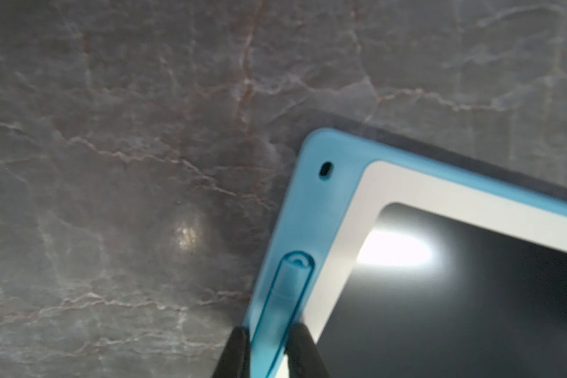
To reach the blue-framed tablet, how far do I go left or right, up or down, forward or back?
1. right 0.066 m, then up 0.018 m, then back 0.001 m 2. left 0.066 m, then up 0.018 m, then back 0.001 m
1. right 0.066 m, then up 0.018 m, then back 0.001 m
